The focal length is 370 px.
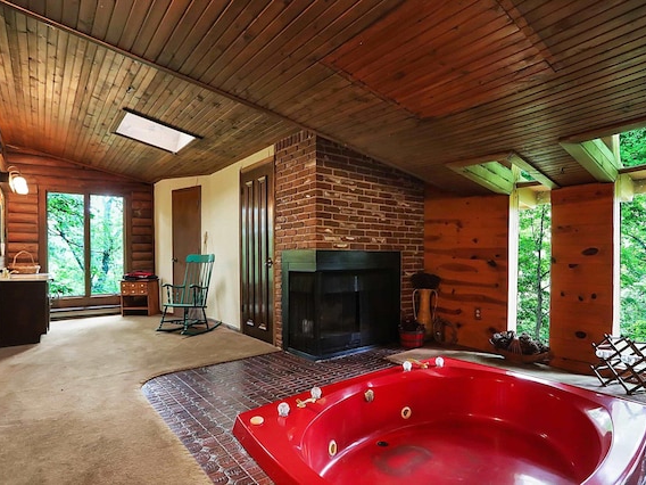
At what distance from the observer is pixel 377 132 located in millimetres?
3229

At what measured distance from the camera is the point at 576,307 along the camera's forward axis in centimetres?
341

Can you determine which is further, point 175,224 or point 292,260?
point 175,224

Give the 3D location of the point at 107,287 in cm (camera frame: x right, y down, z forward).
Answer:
(-389, 81, 666)

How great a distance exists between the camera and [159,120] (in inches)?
164

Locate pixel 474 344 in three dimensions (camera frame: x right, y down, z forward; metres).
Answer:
(1.73, 1.16, 4.19)

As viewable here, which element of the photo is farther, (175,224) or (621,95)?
(175,224)

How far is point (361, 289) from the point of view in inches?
161

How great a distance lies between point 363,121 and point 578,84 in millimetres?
1481

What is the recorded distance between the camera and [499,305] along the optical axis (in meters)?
3.98

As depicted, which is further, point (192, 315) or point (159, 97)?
point (192, 315)

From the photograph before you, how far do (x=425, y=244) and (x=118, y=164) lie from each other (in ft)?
16.6

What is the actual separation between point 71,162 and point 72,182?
1.15ft

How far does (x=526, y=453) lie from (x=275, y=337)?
264 centimetres

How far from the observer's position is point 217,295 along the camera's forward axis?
559 cm

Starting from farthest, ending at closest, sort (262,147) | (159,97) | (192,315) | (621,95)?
(192,315)
(262,147)
(159,97)
(621,95)

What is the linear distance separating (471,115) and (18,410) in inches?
148

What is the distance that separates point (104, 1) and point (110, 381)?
272 cm

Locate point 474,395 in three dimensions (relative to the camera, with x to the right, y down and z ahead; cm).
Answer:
(105, 106, 256)

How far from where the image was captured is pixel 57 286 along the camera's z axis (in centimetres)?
622

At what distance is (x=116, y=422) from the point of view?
228 cm

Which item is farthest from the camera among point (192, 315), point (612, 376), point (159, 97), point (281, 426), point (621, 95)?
point (192, 315)

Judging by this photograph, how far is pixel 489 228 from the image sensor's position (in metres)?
4.10
